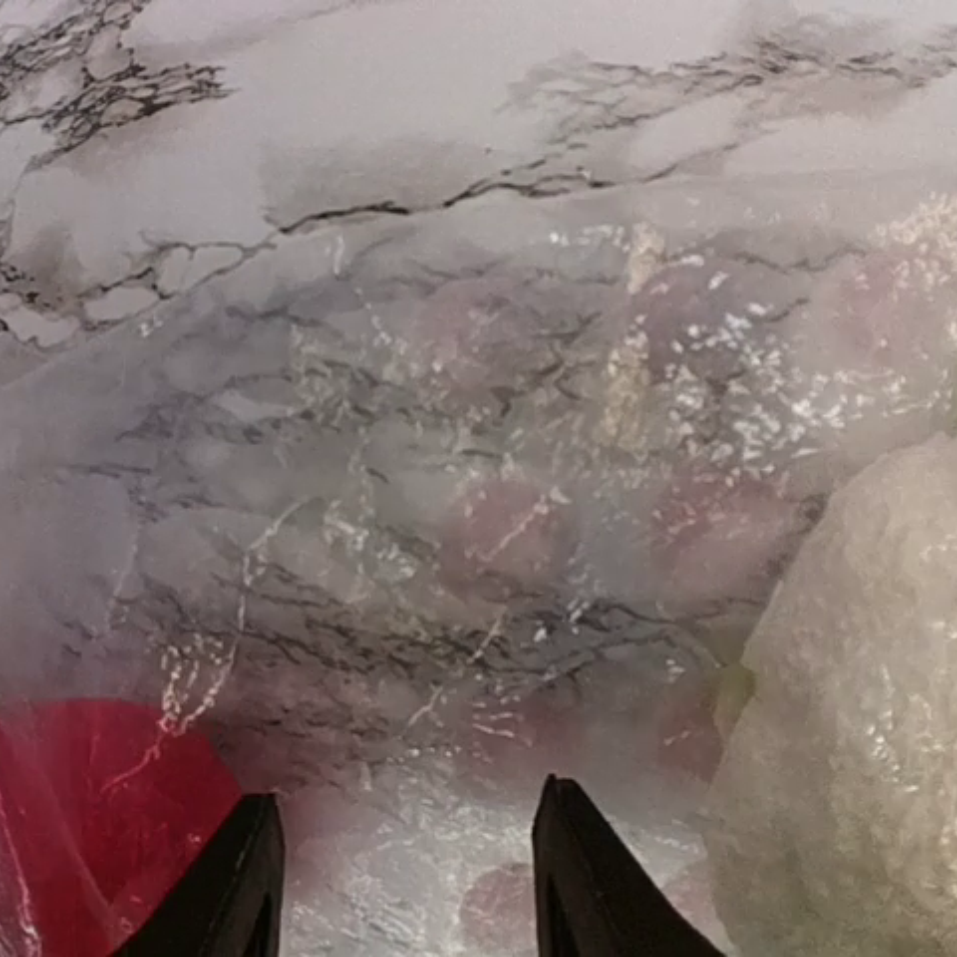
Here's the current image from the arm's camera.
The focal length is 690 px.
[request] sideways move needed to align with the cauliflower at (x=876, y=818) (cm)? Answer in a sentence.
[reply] The left/right gap between the gripper fingers and the cauliflower at (x=876, y=818) measures 5.2 cm right.
